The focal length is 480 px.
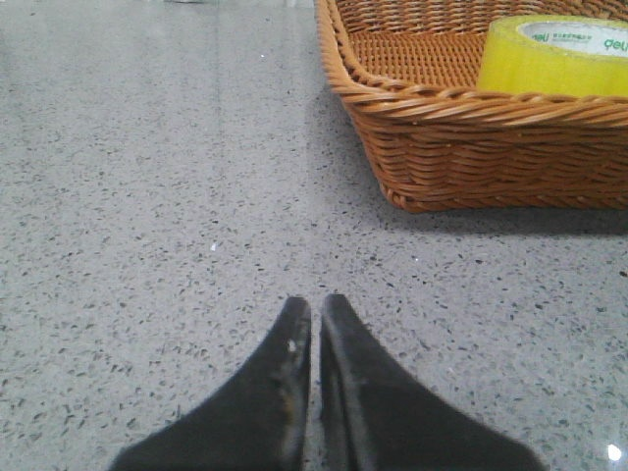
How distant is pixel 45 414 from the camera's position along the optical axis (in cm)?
14.4

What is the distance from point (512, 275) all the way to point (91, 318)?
164mm

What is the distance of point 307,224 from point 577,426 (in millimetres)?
129

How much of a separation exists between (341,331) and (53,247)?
0.534 feet

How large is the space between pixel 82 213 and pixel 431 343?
0.166 m

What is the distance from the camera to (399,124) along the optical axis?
0.183 meters

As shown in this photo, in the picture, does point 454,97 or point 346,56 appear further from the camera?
point 346,56

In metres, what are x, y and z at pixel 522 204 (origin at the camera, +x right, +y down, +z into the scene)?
(0.097, -0.005, 0.226)

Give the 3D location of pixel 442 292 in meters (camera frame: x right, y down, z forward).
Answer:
(0.050, 0.030, 0.191)

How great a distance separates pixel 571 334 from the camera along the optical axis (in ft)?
0.579

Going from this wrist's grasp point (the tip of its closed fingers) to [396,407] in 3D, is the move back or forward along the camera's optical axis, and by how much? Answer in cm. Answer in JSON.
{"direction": "back", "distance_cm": 5.0}

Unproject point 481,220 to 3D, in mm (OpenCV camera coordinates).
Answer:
(80, 2, 233)

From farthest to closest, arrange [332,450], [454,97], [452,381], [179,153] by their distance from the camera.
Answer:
[179,153]
[454,97]
[452,381]
[332,450]

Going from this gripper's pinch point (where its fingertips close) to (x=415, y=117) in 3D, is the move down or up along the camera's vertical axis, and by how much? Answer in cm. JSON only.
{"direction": "up", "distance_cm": 6.9}

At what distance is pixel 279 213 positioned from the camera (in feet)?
0.762

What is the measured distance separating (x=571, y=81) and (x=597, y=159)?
55 mm

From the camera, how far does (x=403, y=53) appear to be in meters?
0.408

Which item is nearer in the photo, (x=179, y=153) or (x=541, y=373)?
(x=541, y=373)

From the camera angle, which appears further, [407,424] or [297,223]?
[297,223]

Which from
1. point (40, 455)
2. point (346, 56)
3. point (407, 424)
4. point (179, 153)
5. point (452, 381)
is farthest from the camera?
point (179, 153)

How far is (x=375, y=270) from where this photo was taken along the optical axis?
20.1 centimetres

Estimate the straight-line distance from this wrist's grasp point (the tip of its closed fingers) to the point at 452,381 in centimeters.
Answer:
6.5

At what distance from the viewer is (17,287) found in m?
0.186

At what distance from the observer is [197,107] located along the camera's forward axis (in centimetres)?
33.2

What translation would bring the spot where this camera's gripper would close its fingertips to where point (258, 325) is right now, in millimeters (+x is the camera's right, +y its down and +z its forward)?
(-20, 6, 59)

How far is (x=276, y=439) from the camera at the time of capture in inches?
2.16

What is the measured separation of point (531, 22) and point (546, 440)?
24.5 centimetres
